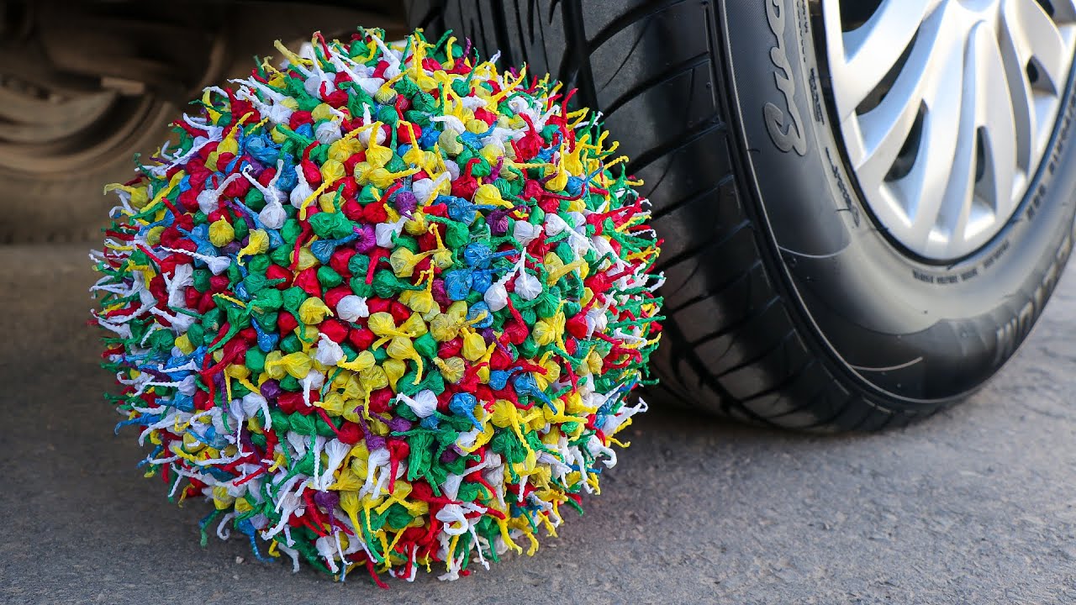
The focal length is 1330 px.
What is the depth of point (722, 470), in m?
1.027
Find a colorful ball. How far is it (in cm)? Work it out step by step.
Pixel: (381, 306)
Endpoints: (97, 323), (656, 284)
Span in the image = sqrt((656 - 97)^2 + (323 - 284)^2) = 560 px
Actual span ≈ 33.0 cm
Distance = focal length * actual span / span in the image = 1330 * 33.0 / 560 = 78.4 cm
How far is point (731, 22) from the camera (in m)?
0.908
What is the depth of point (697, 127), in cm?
91.3
